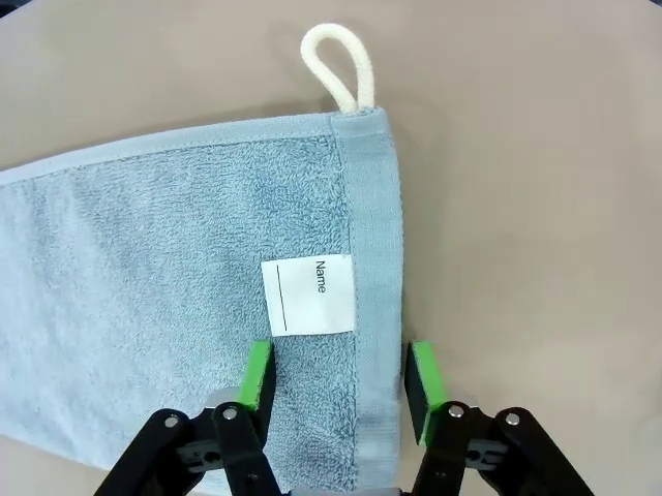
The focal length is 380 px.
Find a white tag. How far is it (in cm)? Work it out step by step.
Position in the image: (308, 296)
Endpoints: (266, 300), (353, 292)
Size in the image = sqrt((353 - 266)^2 + (300 - 292)^2) = 87 px
True size ≈ 3.4 cm
Depth = focal length * true size / size in the image = 380 * 3.4 / 87 = 14.9 cm
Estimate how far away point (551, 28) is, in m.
0.119
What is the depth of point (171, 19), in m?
0.127
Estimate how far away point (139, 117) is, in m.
0.138
